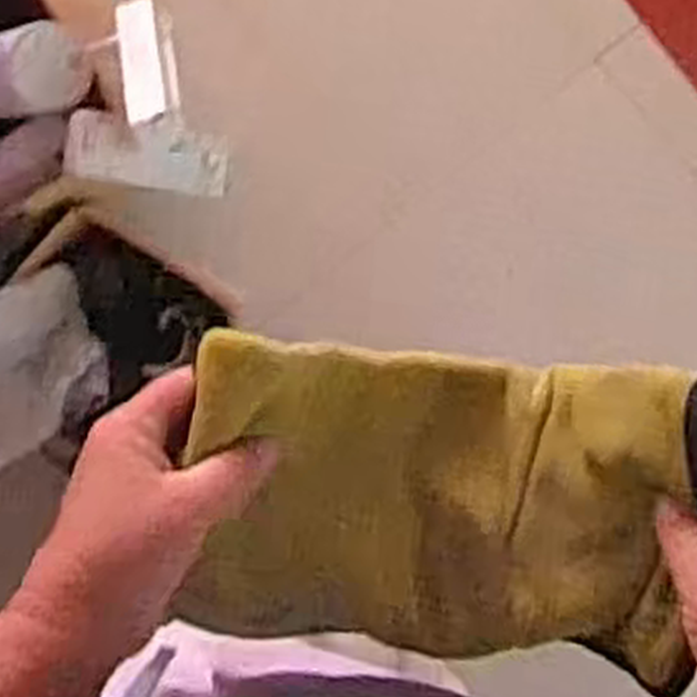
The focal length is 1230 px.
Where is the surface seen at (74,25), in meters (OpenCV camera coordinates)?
(-0.282, -0.334, 1.271)

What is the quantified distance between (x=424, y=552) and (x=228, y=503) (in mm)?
115

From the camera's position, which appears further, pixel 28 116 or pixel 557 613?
pixel 28 116

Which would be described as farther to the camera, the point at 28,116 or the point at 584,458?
the point at 28,116

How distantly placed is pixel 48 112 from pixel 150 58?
6.97 inches

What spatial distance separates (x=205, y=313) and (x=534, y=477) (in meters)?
0.814

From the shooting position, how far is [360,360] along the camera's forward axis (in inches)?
21.56

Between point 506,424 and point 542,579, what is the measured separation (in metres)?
0.071

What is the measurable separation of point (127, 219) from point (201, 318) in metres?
0.134

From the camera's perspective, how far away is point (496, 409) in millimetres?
573

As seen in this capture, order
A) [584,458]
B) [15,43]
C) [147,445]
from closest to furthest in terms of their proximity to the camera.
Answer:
[147,445] < [584,458] < [15,43]

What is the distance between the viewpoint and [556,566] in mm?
558

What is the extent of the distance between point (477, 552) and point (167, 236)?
0.786m

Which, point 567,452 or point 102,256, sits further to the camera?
point 102,256

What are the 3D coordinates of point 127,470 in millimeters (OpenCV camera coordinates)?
(-85, 47, 487)

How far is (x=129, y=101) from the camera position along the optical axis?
3.817 ft

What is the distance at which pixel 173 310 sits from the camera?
4.424ft

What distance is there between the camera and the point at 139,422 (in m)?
0.501

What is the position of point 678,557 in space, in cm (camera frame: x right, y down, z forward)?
(13.6, 8.6, 50.9)

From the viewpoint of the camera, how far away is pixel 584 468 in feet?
1.806

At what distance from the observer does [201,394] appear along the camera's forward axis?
1.659 ft

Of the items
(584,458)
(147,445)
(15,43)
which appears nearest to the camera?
(147,445)

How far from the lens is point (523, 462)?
57.1 centimetres
